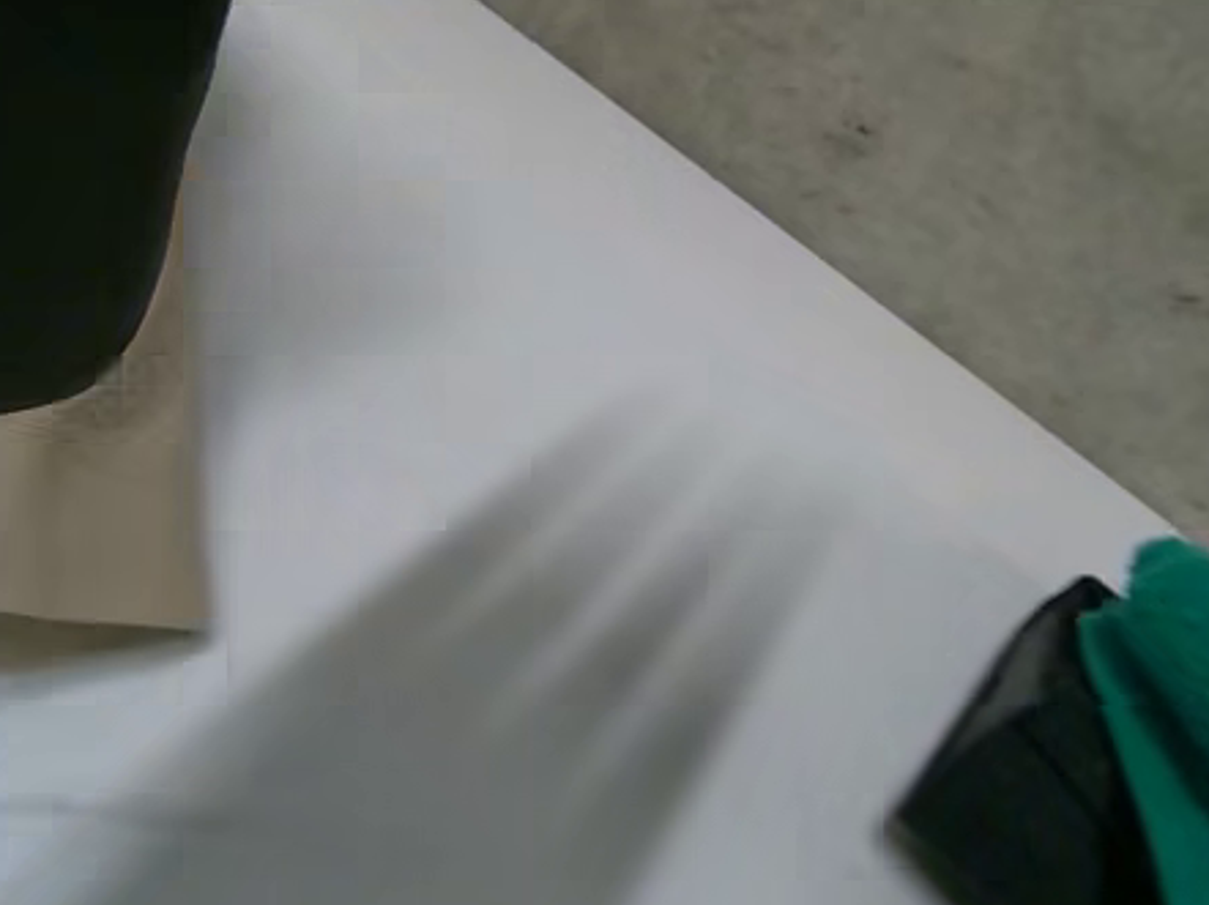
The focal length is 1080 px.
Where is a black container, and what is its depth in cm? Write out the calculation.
Location: (1010, 818)
Opposite edges: (899, 806), (1123, 772)
Apparent size = √((1123 − 899)² + (806 − 772)²) = 227 px
True size ≈ 5.8 cm
Distance = focal length × true size / apparent size = 1080 × 5.8 / 227 = 27.6 cm
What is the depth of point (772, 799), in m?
0.29
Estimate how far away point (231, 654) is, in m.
0.24
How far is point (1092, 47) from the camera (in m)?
0.57
